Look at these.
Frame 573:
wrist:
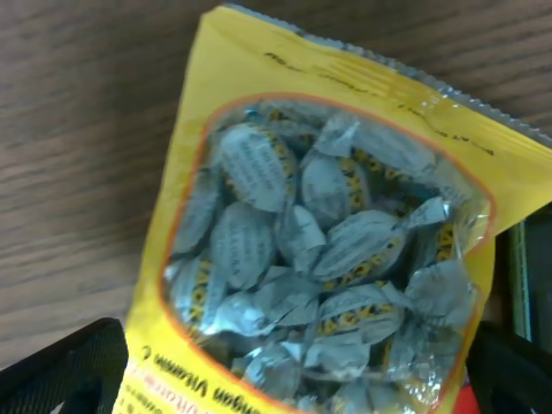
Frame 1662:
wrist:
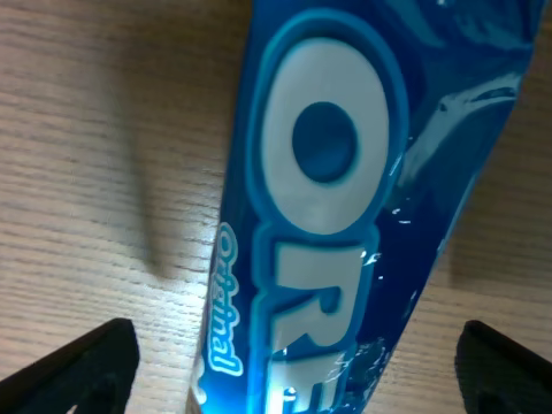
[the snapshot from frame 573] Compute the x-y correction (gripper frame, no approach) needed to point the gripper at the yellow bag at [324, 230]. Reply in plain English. Move 9 mm to the right and 24 mm up to align with the yellow bag at [324, 230].
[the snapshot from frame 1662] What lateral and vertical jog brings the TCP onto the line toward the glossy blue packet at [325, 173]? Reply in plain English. Jog 6 mm to the right and 51 mm up.
